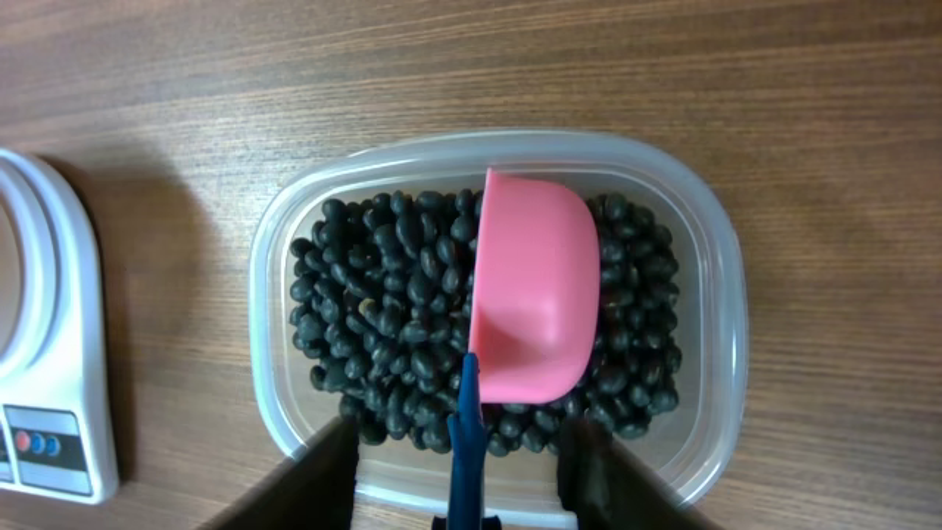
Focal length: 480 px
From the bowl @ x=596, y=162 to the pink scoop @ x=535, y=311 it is 5 cm.
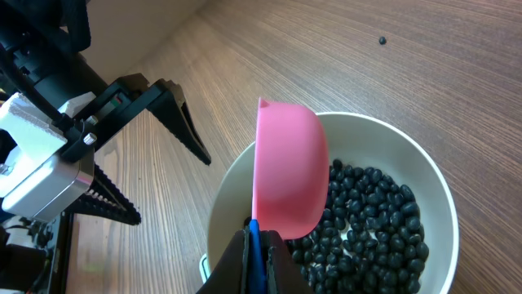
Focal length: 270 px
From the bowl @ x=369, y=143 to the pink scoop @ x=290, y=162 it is 11 cm.
